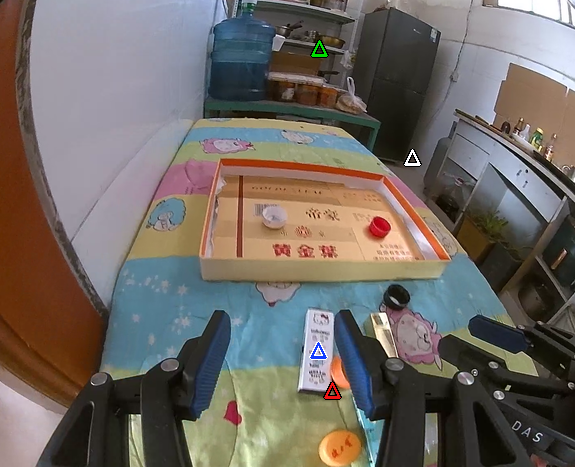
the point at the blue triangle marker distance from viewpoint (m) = 0.189
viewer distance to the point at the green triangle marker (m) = 1.723
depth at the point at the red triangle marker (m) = 0.172
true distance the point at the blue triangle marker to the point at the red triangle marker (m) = 0.037
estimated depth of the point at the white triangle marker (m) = 2.264
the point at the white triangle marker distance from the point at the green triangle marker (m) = 1.380
